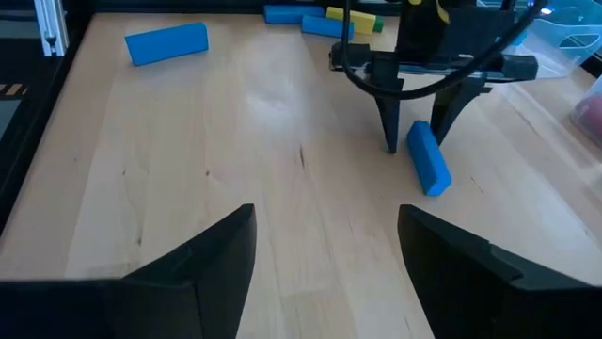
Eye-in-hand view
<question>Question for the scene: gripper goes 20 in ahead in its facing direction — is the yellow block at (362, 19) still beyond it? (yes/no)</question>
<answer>No.</answer>
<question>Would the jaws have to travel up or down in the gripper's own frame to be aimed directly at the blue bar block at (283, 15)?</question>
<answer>Up.</answer>
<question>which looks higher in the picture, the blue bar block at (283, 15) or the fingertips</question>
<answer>The blue bar block at (283, 15).</answer>
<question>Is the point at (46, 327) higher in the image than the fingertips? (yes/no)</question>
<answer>No.</answer>
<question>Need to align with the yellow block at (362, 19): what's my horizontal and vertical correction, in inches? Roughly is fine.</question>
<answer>3 in to the right; 4 in up.</answer>
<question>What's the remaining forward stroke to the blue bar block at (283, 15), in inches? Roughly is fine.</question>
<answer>16 in.</answer>
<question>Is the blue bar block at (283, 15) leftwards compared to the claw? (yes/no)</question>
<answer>Yes.</answer>
